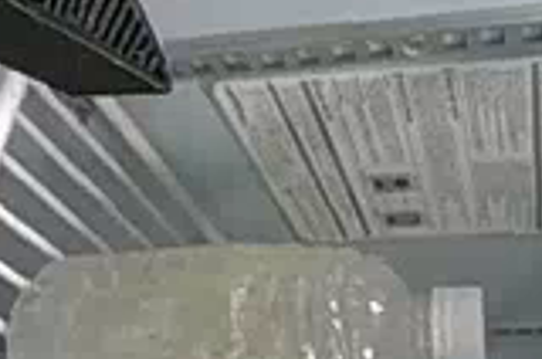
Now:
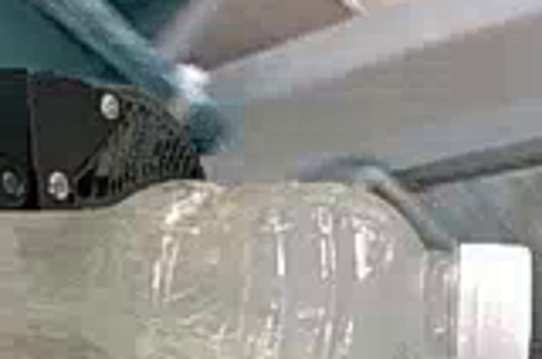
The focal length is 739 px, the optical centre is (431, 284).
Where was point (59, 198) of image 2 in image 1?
moved
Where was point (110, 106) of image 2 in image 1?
moved
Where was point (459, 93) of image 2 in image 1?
out of view
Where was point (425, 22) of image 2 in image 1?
out of view
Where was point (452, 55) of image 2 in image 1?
out of view
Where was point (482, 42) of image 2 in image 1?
out of view
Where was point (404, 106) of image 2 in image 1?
out of view
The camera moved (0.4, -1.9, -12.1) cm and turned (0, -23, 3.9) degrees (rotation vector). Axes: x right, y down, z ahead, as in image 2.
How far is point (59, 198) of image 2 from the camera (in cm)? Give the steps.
Same point in image 1: it moved, so can't triangulate
Depth ≈ 15.1 cm
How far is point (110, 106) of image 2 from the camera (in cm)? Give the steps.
Same point in image 1: it moved, so can't triangulate
Depth ≈ 16.2 cm
